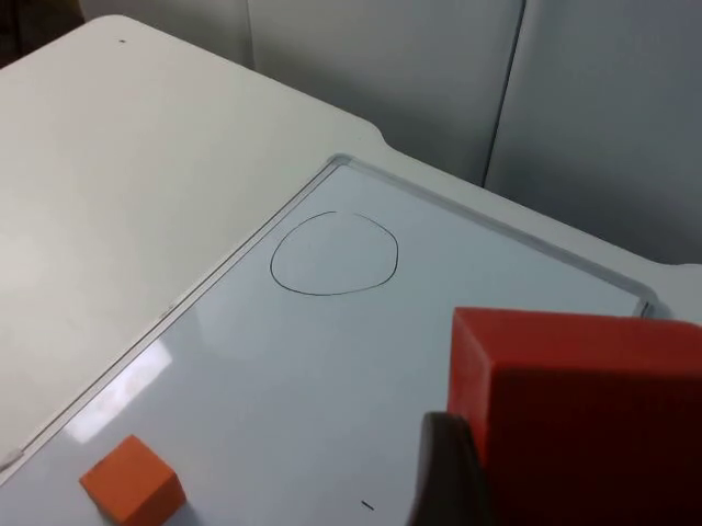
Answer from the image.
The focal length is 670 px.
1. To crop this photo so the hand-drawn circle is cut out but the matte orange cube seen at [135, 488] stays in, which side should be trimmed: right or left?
right
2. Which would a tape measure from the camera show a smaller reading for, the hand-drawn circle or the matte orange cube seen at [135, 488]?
the matte orange cube
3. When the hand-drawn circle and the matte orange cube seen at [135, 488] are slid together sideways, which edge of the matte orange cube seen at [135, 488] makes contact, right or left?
right
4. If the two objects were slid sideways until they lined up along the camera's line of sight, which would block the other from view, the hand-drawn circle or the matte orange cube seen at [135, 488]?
the matte orange cube
